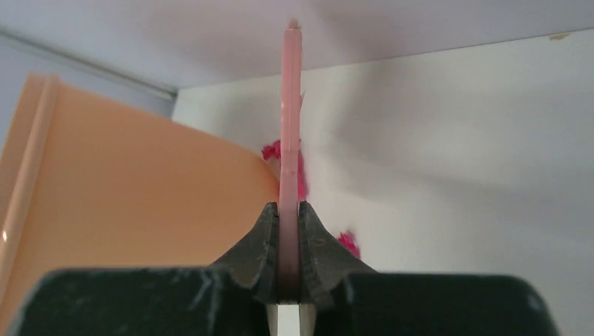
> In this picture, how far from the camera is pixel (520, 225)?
The depth is 19.7 cm.
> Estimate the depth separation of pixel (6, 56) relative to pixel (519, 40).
Roughly 36.5 cm farther from the camera.
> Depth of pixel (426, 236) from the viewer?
Looks like 23.9 cm.
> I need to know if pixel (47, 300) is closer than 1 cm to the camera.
No
